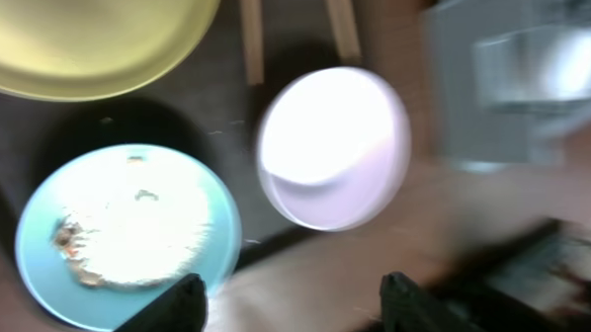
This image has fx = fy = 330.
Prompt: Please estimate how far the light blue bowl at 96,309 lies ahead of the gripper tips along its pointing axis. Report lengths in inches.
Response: approx. 3.1 inches

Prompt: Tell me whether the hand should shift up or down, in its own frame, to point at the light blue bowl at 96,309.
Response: down

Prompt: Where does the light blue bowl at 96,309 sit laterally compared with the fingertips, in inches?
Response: left: 4.9 inches

